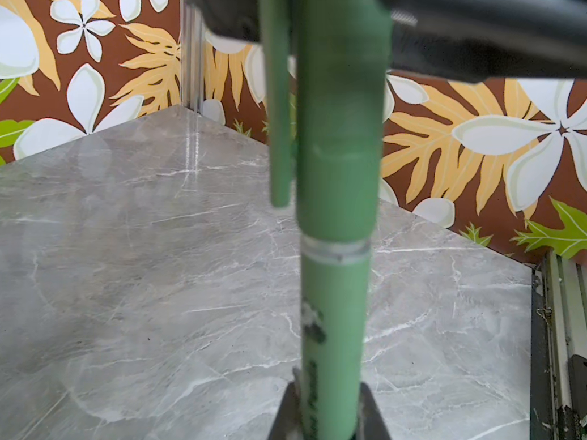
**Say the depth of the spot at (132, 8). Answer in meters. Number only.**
0.624

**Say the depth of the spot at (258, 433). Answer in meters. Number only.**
0.337

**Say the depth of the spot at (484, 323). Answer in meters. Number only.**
0.465

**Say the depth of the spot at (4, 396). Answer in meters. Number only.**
0.334

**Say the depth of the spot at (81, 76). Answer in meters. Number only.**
0.601

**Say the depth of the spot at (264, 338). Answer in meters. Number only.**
0.406

